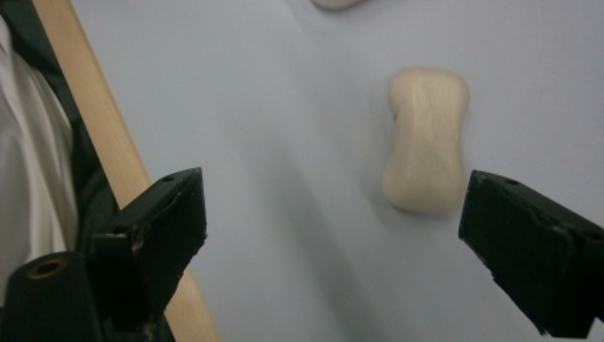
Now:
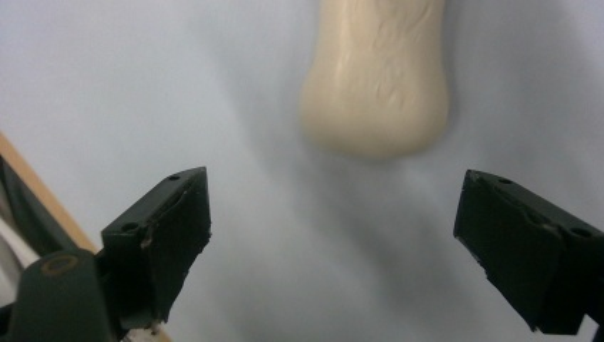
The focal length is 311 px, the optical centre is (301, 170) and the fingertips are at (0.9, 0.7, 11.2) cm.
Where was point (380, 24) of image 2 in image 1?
[435, 136]
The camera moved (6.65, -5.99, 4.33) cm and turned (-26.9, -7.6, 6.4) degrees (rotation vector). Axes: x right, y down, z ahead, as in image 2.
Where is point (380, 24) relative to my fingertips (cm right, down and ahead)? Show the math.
Match in image 1: (435, 136)
Lens distortion: small
Corrected for the turn = (435, 136) rotated by (26.9, 7.6, -6.4) degrees = (508, -67)
Disparity in x = 508 - 380 = 128 px
Pixels from centre = 508 - 301 = 207 px
Depth = (focal length × move right - pixels from centre × move ahead) / disparity = (311 × 6.65 - 207 × 4.33) / 128 = (2068.15 - 896.31) / 128 = 1171.84 / 128 = 9.2 cm
Right of the camera = (x - centre x) × depth / focal length = (380 - 301) × 9.2 / 311 = 2.3 cm
Down from the camera = (y - centre y) × depth / focal length = (24 - 170) × 9.2 / 311 = -4.3 cm
Offset = (right, down, depth) - fingertips = (2.3, -4.3, 9.2) - (0.9, 0.7, 11.2) = (1.4, -5.0, -2.0) cm
Would the fingertips close on that exact spot? no
